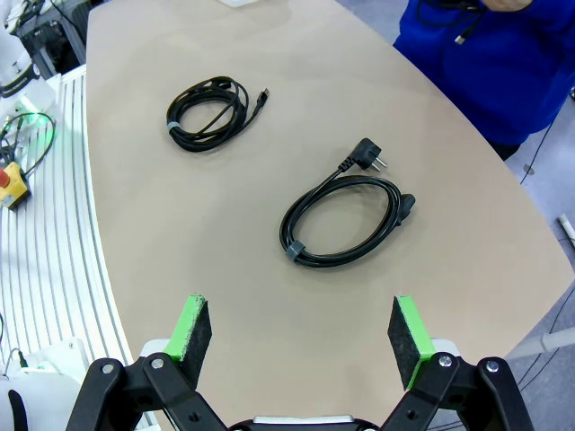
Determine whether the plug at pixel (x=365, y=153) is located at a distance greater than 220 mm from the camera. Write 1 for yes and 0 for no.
1
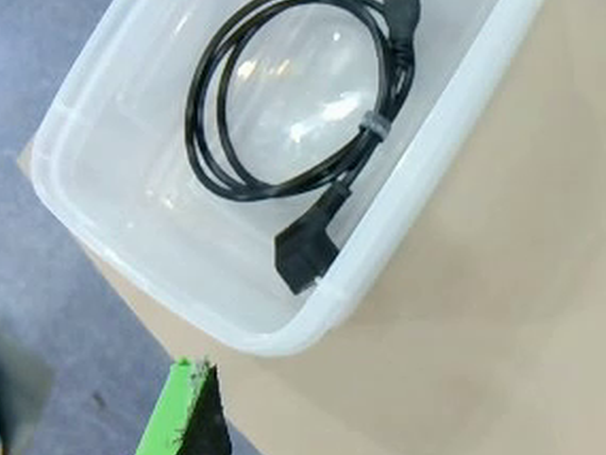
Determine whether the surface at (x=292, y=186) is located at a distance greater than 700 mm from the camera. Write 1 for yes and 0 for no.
0
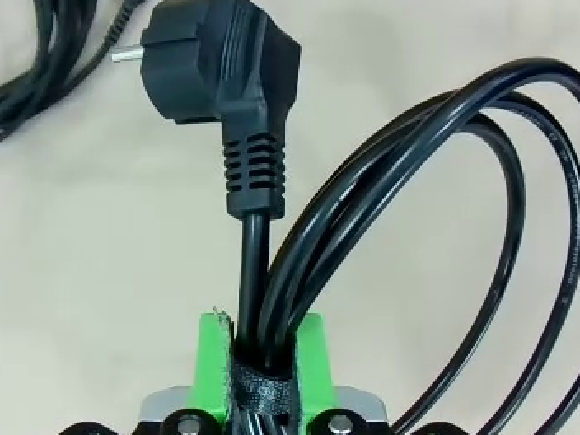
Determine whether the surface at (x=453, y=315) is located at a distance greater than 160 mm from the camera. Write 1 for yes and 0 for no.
1
